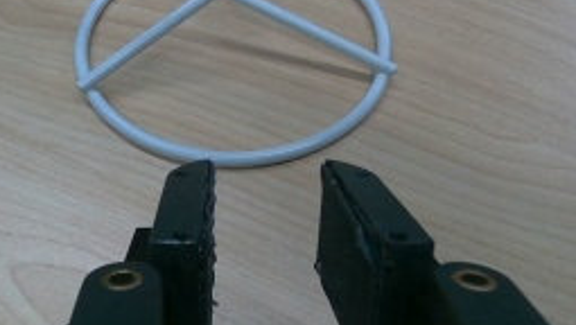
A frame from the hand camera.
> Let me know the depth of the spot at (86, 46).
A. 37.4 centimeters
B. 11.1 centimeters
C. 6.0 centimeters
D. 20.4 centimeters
D
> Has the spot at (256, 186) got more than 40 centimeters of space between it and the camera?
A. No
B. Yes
A
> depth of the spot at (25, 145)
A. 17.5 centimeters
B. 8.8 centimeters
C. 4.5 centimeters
A
